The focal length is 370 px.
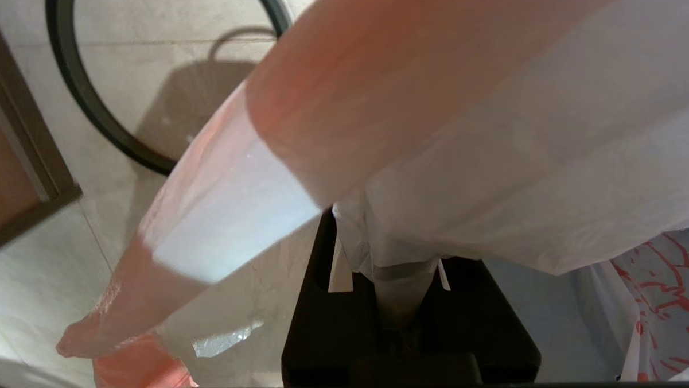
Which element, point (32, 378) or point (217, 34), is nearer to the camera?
point (217, 34)

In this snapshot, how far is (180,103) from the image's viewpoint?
15.67 inches

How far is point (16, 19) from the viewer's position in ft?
1.282

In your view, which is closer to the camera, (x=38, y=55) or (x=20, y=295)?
(x=38, y=55)

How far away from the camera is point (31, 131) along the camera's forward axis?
0.440 metres

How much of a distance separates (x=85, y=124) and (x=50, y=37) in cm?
10.3

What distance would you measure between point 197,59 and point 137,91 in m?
0.085

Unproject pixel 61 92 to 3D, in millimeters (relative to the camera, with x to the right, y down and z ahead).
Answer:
(-322, -115, 426)

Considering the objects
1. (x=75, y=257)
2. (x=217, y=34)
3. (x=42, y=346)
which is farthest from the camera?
(x=42, y=346)

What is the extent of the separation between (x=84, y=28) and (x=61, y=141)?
0.157 metres

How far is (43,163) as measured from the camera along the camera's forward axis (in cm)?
45.7

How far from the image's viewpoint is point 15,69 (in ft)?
1.368

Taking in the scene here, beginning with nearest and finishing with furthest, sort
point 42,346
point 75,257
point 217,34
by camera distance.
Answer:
point 217,34 < point 75,257 < point 42,346

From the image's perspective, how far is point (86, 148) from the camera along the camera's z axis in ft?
1.506

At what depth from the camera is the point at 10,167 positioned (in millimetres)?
425

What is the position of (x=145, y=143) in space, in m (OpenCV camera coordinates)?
(-0.229, -0.058, 0.432)

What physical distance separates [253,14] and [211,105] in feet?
0.345

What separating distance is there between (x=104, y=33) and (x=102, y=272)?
14.24 inches

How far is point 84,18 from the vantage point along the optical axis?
1.219 ft

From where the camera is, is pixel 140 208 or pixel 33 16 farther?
pixel 140 208

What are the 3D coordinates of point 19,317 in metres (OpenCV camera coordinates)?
(-0.589, 0.224, 0.682)

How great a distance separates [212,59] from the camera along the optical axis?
1.206 ft

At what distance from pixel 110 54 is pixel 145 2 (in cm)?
7.3
